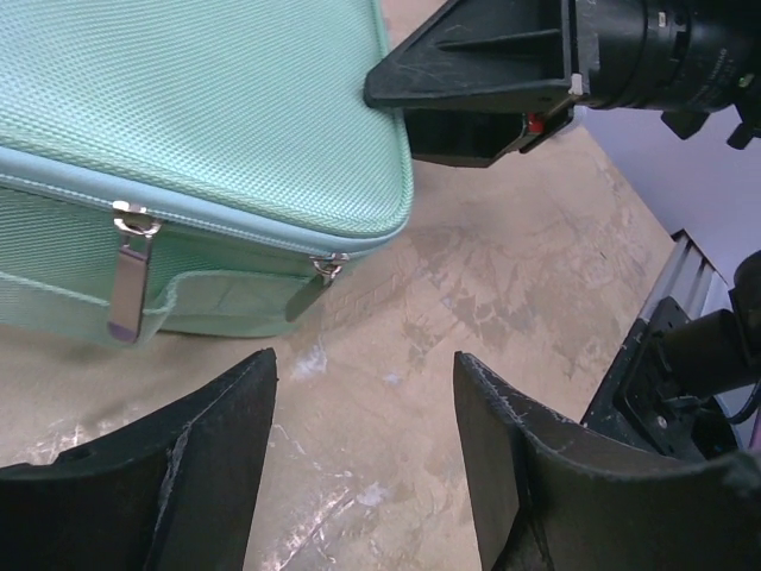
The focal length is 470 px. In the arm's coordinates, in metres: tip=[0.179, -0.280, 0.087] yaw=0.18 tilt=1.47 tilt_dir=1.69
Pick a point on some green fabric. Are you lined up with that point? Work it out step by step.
Green fabric: at (226, 101)
Going straight down, the gripper lands at: (277, 432)
Gap right in the picture ~ -0.063 m
Gap up in the picture ~ 0.067 m
Picture right, in the arm's axes = (cos(yaw), sin(yaw)) = (cos(0.18), sin(0.18)) = (0.984, 0.179)
Picture up, in the arm's axes = (-sin(yaw), cos(yaw)) = (-0.179, 0.984)
Move = gap right * picture right + gap up * picture up = -0.063 * (0.984, 0.179) + 0.067 * (-0.179, 0.984) = (-0.074, 0.055) m
Goal = tip + move = (0.179, -0.280) + (-0.074, 0.055) = (0.105, -0.225) m
Length of the move = sqrt((-0.074)**2 + 0.055**2) = 0.092 m
Lined up (within 0.02 m)? 0.092 >= 0.02, so no
